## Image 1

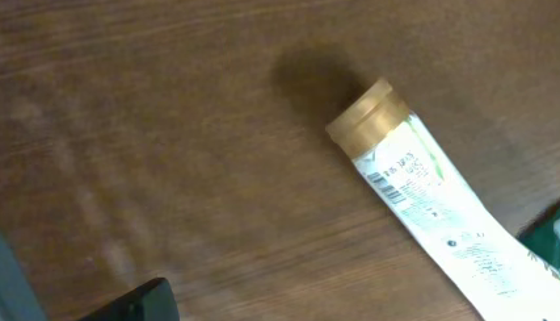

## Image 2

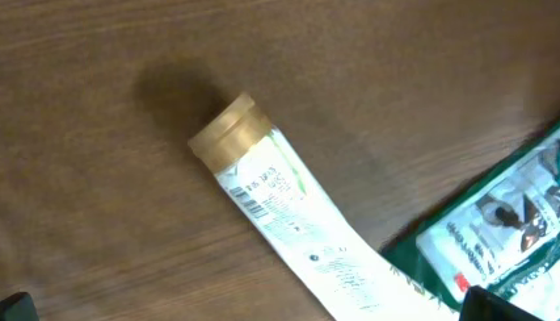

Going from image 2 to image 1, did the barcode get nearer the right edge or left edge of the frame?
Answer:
right edge
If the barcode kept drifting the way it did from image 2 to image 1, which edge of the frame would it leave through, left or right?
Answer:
right
